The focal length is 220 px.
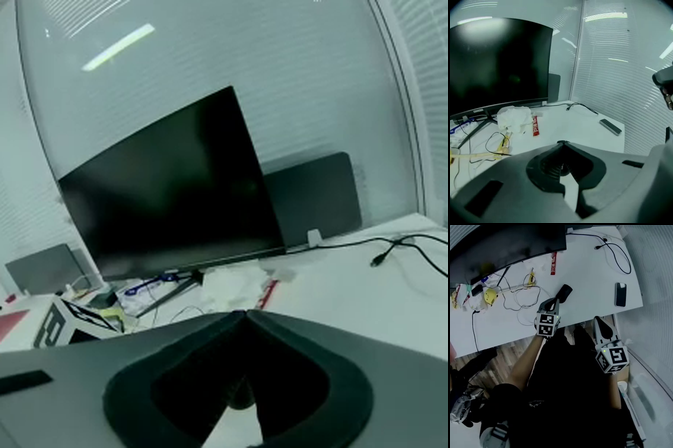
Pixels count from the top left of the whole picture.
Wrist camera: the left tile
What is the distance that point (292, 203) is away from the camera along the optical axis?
606 mm

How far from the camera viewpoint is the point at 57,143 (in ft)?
2.50

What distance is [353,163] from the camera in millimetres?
562

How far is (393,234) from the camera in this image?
0.52 m

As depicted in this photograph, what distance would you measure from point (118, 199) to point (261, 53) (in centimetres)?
56.4

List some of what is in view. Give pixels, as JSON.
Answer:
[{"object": "cable", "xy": [442, 256]}]

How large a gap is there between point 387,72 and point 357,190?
36.4cm

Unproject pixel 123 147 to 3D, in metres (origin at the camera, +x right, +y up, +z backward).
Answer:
(-0.251, 0.182, -0.504)

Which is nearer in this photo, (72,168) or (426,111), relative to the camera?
(426,111)

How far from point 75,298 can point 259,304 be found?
0.90 meters

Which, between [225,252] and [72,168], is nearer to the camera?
[225,252]

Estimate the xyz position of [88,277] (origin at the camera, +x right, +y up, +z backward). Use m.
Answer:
(-0.646, -0.264, -0.973)

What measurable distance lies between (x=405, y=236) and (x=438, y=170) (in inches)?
8.89

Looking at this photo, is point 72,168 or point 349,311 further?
point 72,168

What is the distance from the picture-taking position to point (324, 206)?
0.59m

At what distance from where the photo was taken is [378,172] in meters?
0.55

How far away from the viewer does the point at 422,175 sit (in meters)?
0.51

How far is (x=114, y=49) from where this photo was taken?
573mm
